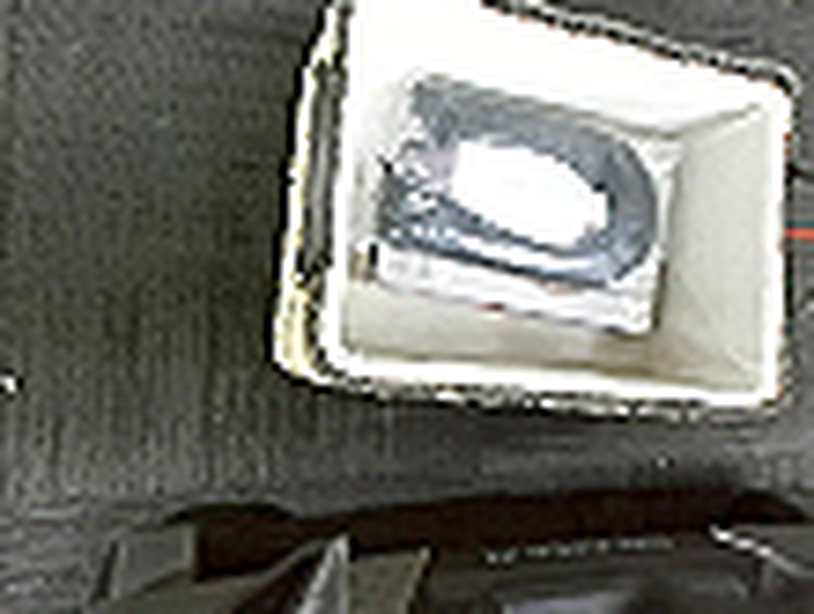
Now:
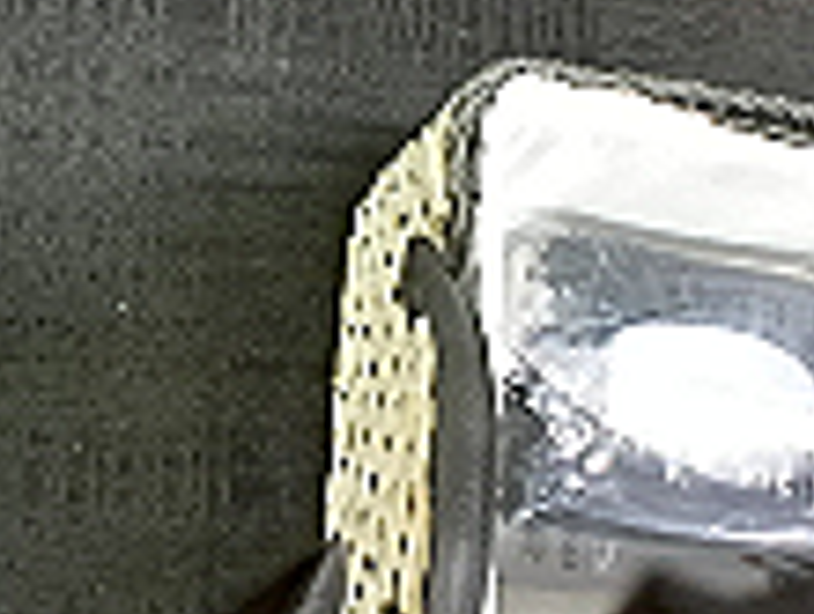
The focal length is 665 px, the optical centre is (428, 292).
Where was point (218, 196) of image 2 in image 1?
[221, 59]
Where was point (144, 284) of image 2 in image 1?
[176, 111]
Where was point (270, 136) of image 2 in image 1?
[252, 24]
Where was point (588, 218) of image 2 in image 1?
[441, 76]
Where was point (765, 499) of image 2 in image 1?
[545, 248]
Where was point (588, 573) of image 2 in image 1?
[437, 283]
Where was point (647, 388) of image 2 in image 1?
[476, 180]
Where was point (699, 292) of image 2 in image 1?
[507, 122]
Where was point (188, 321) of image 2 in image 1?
[203, 135]
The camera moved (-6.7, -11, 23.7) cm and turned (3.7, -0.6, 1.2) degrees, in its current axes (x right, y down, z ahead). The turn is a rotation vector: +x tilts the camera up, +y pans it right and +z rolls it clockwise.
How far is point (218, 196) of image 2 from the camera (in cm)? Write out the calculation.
Same point in image 1: (221, 59)
Lens distortion: small
Corrected for the turn = (221, 59) rotated by (-3.7, 0.6, -1.2) degrees = (228, 111)
Shift in y = 111 - 196 = -85 px
Pixels from centre = 111 - 292 = -181 px
Depth = (focal length · move down - pixels from centre · move ahead) / shift = (665 · (-11) - (-181) · 23.7) / (-85) = (-7315 - (-4289.7)) / (-85) = -3025.3 / (-85) = 35.6 cm
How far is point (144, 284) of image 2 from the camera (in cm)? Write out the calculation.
Same point in image 1: (176, 111)
Lens distortion: small
Corrected for the turn = (176, 111) rotated by (-3.7, 0.6, -1.2) degrees = (184, 162)
Shift in y = 162 - 284 = -122 px
Pixels from centre = 162 - 292 = -130 px
Depth = (focal length · move down - pixels from centre · move ahead) / shift = (665 · (-11) - (-130) · 23.7) / (-122) = (-7315 - (-3081)) / (-122) = -4234 / (-122) = 34.7 cm
